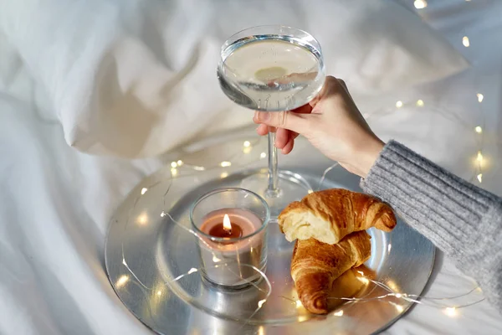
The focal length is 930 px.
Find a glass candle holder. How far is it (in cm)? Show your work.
Location: (231, 236)
Edges: (227, 188), (236, 288)
Apparent size = sqrt((236 - 227)**2 + (288 - 188)**2) = 100 px
Real size ~ 9.0 cm
Distance = focal length * real size / apparent size = 930 * 9.0 / 100 = 83.7 cm
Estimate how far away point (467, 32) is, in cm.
111.0
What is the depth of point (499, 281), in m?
0.784
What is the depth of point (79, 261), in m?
0.860
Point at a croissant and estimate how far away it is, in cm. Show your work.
Location: (334, 215)
Edges: (278, 220), (391, 211)
Apparent size = sqrt((391 - 278)**2 + (220 - 211)**2) = 113 px
Real size ~ 10.3 cm
Distance = focal length * real size / apparent size = 930 * 10.3 / 113 = 84.8 cm
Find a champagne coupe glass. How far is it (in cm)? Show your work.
Location: (273, 89)
Edges: (269, 27), (276, 218)
Apparent size = sqrt((276 - 269)**2 + (218 - 27)**2) = 191 px
Real size ~ 17.1 cm
Distance = focal length * real size / apparent size = 930 * 17.1 / 191 = 83.3 cm
